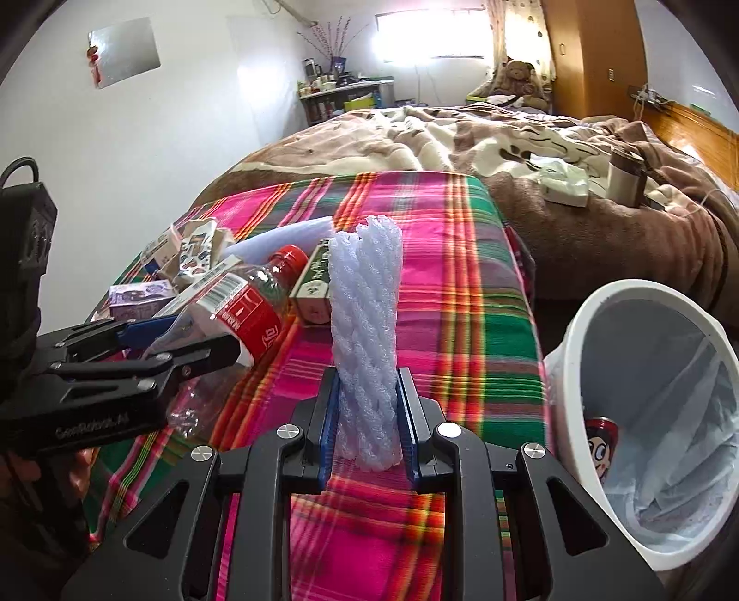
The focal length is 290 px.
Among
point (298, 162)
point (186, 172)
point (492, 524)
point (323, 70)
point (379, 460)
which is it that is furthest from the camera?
point (323, 70)

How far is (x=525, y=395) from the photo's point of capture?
0.13 metres

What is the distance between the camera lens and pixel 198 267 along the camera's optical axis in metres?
0.23

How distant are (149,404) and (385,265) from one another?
0.11m

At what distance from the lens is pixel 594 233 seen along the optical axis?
354 mm

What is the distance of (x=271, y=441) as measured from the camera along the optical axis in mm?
72

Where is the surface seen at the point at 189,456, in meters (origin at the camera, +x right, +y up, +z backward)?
(-0.048, -0.042, -0.061)

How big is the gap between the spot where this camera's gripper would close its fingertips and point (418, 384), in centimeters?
3.9

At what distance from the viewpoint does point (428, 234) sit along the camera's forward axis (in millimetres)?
254

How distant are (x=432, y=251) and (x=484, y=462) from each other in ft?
0.64

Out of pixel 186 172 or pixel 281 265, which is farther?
pixel 186 172

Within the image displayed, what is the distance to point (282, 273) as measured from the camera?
0.19 metres

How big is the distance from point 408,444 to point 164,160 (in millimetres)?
1580

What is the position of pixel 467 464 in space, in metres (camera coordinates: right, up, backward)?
(0.027, -0.041, -0.062)

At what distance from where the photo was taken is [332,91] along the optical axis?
1.79 meters

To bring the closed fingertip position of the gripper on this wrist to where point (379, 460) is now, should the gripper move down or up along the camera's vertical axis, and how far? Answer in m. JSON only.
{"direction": "down", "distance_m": 0.023}

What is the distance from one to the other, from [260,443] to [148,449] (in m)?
0.16

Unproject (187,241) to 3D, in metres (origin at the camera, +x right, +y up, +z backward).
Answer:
(-0.170, 0.064, -0.235)

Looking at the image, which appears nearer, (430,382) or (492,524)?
(492,524)

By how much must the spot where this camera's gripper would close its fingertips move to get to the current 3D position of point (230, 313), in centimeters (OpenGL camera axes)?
(-7.6, 3.3, -2.0)

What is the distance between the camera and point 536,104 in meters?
1.47

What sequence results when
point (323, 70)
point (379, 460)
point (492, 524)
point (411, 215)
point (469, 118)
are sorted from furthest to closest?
1. point (323, 70)
2. point (469, 118)
3. point (411, 215)
4. point (379, 460)
5. point (492, 524)

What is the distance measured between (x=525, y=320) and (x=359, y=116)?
142.0 cm

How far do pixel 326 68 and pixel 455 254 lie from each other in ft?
8.97

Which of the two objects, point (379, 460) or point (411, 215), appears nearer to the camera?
point (379, 460)

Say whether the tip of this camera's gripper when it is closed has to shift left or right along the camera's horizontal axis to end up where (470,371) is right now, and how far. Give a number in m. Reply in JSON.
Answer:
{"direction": "right", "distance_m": 0.061}

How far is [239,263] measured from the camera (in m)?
0.22
